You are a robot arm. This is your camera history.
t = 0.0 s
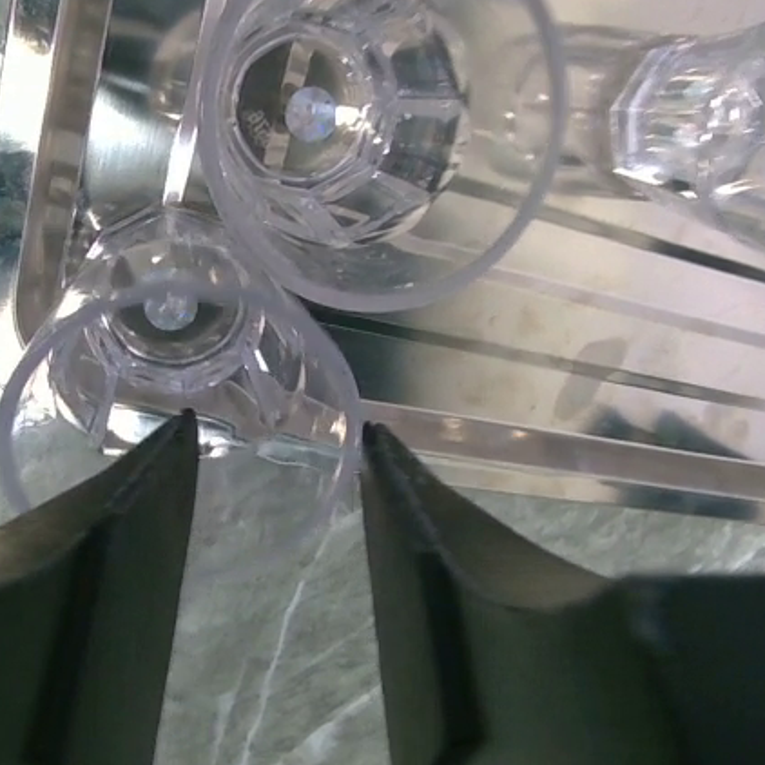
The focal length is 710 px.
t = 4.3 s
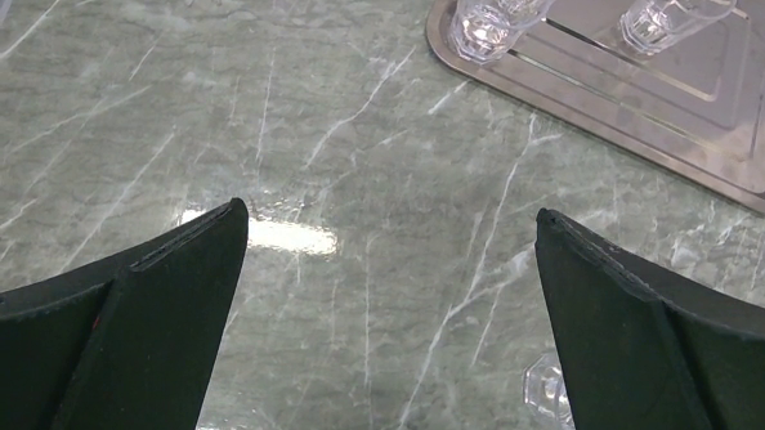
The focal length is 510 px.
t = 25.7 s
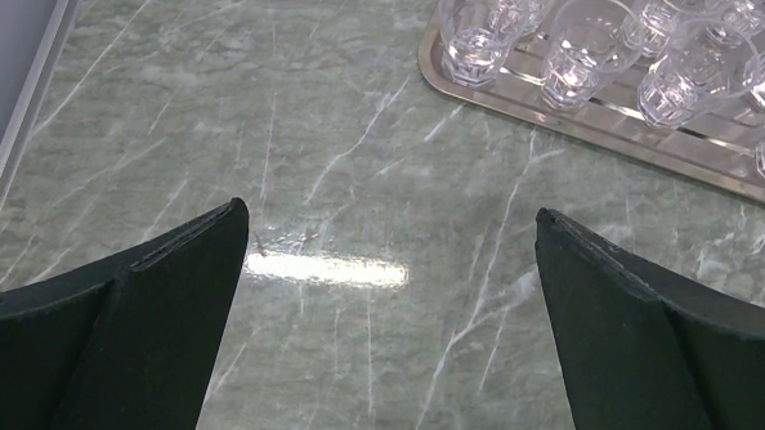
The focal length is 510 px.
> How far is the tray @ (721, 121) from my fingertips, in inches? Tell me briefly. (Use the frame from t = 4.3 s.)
Measured at the fingertips, my distance to the tray @ (721, 121) is 16 inches.
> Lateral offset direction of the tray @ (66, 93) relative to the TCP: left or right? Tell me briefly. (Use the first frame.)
Relative to the end effector, the tray @ (66, 93) falls on the left.
